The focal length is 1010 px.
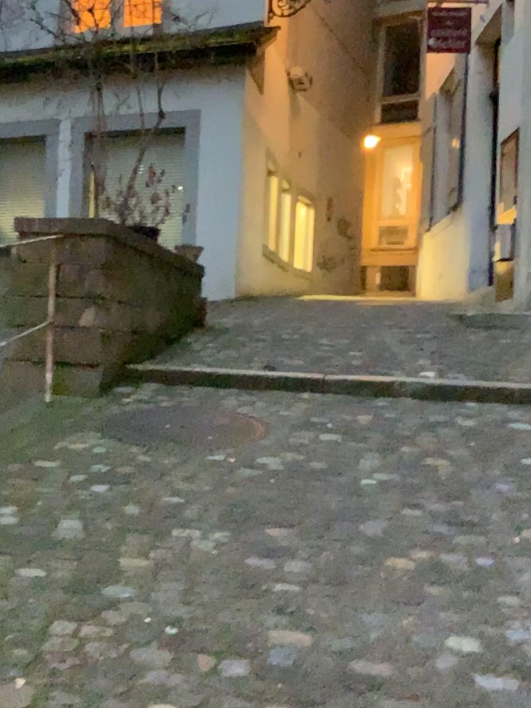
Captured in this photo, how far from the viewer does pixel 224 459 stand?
3.94 meters

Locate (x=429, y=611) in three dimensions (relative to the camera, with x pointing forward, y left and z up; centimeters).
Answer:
(274, -44, -69)

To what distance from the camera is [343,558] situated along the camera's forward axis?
9.99ft

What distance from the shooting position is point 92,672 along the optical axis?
231cm

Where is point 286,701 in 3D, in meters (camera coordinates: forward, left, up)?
(2.25, -0.05, -0.77)

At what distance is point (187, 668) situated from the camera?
2355 mm

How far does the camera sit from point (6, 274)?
489cm

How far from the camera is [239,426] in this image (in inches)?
173

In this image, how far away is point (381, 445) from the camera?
4.23 meters

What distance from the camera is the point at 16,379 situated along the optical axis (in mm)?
4876

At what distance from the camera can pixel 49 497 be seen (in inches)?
135

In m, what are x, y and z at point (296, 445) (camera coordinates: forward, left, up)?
(4.18, -0.13, -0.38)
